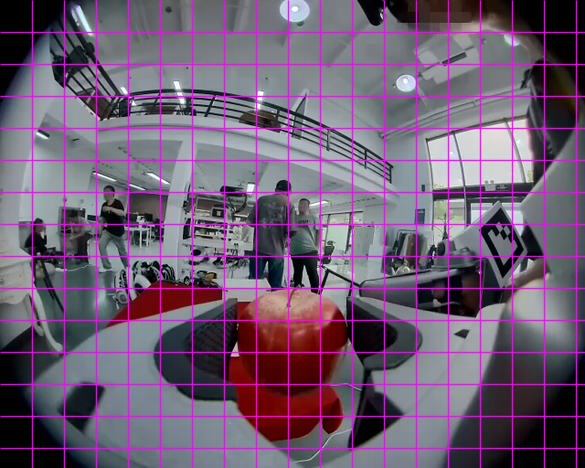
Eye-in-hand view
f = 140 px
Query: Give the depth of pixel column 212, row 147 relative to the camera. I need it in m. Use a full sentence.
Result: Along the camera's viewing axis, pixel column 212, row 147 is 1.90 metres out.
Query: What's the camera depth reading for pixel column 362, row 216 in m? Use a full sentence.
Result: Pixel column 362, row 216 lies at roughly 4.86 metres from the camera.
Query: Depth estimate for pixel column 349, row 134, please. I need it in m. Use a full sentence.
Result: Pixel column 349, row 134 appears at a camera distance of 3.23 metres.
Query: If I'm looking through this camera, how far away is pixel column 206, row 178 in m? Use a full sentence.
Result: Pixel column 206, row 178 has a depth from the camera of 4.02 metres.
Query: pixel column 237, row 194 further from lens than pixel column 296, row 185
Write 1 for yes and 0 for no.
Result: 0
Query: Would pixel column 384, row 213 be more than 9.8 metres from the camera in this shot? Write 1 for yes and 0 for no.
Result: 0
